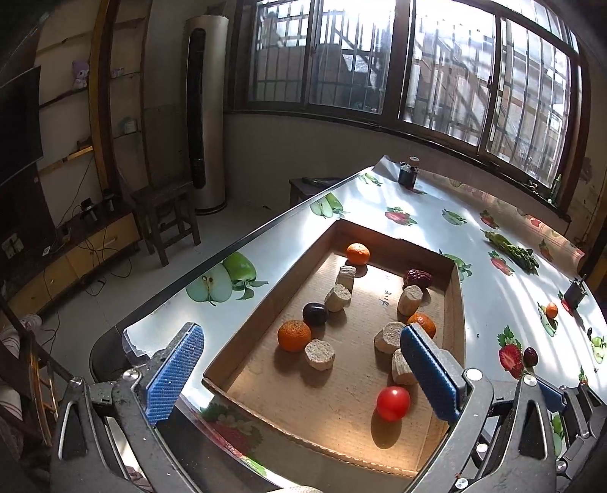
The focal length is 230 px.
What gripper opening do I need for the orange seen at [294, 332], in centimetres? Looks like 3.1 centimetres.
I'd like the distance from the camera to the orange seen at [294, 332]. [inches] It's roughly 8.0 inches from the lens.
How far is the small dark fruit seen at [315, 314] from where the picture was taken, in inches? Close to 9.2 inches.
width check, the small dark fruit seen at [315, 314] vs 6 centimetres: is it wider Nope
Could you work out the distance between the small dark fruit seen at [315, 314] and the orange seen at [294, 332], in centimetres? roughly 3.7 centimetres
